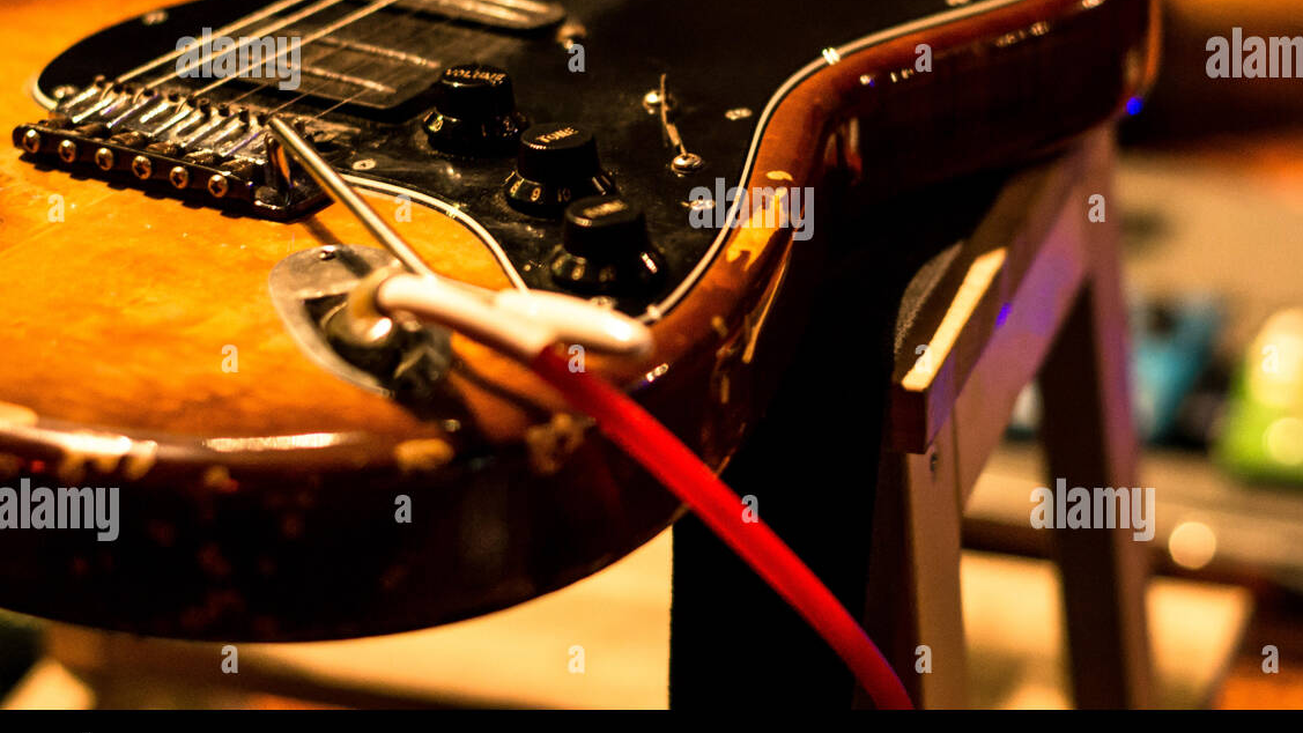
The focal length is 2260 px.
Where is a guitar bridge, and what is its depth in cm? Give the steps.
Position in the image: (176, 149)
Edge pixels: (16, 127), (326, 197)
Size in pixels = sqrt((326 - 16)^2 + (197 - 127)^2) = 318 px
Actual size: about 7.6 cm
Depth = focal length * actual size / size in pixels = 2260 * 7.6 / 318 = 54.0 cm
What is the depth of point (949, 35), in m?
0.601
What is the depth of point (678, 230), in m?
0.519
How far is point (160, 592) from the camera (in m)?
0.467
